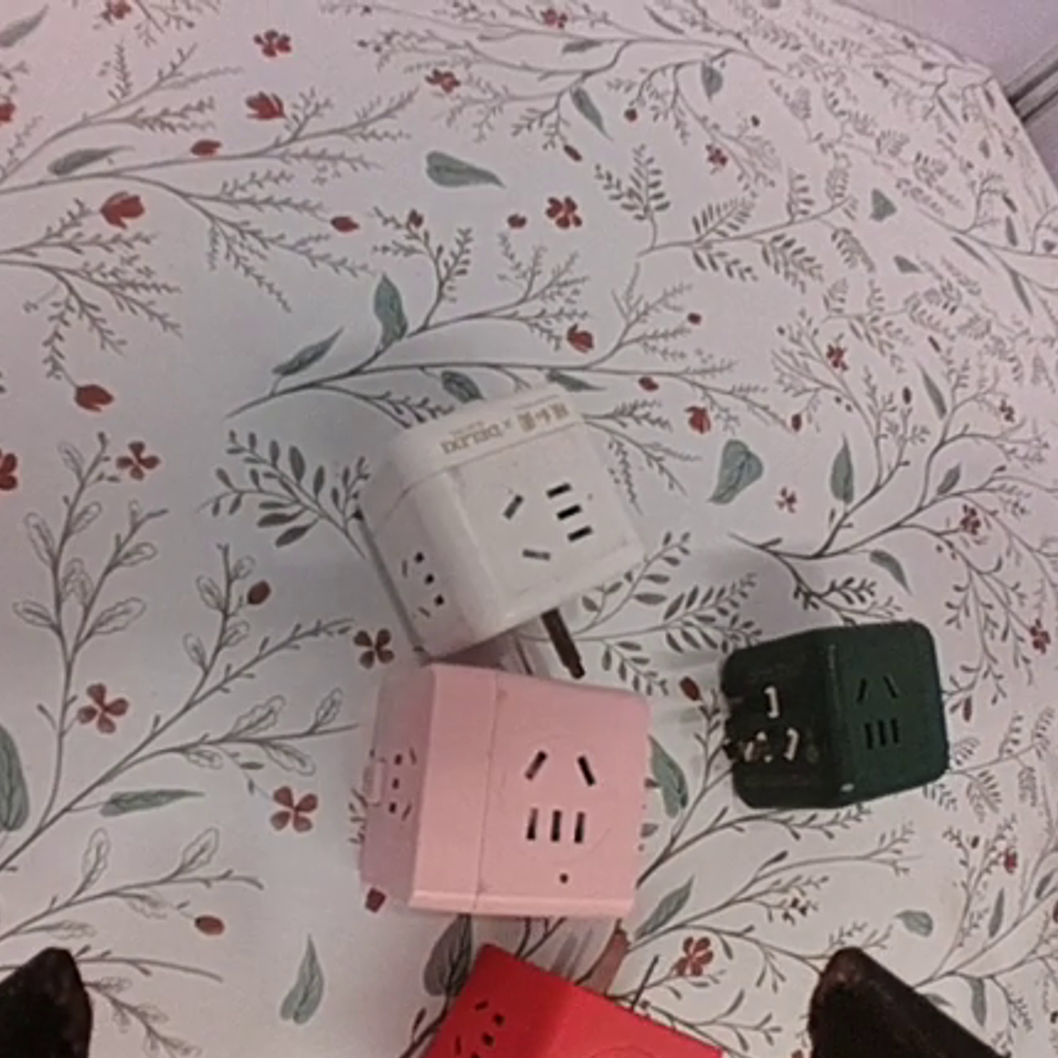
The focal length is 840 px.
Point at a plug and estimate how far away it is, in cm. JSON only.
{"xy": [496, 519], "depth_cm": 21.2}
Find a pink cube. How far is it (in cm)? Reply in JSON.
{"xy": [501, 783], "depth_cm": 19.5}
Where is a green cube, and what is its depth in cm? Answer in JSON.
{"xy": [837, 709], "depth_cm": 23.4}
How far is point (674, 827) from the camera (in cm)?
27.1
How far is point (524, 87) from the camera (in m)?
0.33
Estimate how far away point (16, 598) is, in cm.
22.4
